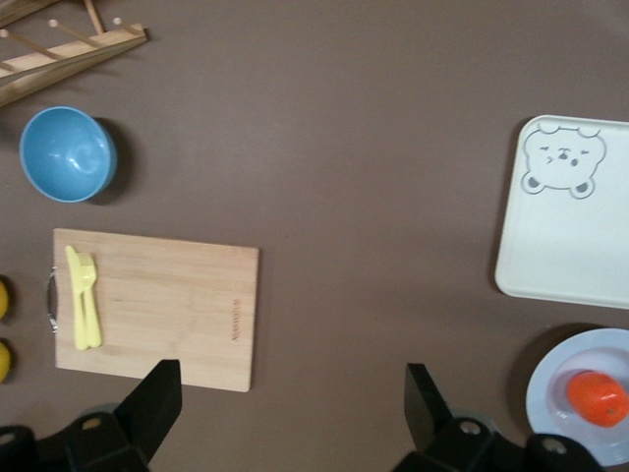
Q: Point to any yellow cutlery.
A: <91, 320>
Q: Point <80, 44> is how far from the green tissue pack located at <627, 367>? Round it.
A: I don't see any green tissue pack in this image.
